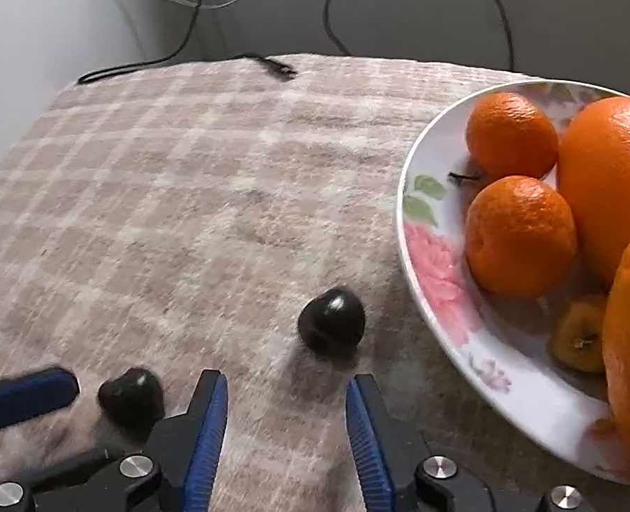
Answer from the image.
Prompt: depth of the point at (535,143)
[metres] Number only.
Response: 0.136

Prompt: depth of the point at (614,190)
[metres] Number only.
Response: 0.109

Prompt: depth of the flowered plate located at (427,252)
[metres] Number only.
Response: 0.136

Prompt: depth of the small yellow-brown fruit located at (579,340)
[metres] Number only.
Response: 0.114

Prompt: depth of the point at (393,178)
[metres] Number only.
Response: 0.199

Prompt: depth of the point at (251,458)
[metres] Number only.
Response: 0.131

